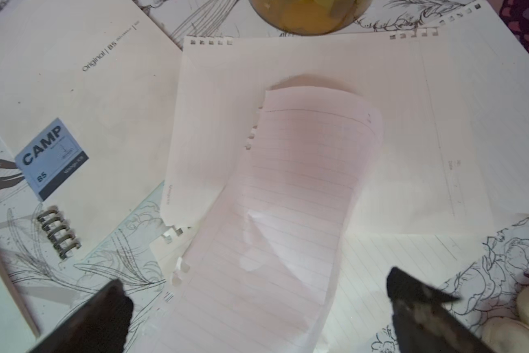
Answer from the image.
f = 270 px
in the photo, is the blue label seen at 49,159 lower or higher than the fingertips Higher
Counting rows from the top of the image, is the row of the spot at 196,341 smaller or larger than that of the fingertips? Larger
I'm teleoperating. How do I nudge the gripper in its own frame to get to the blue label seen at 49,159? 20.5 cm to the left / 4.7 cm down / 16.6 cm forward
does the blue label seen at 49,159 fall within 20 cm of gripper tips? No
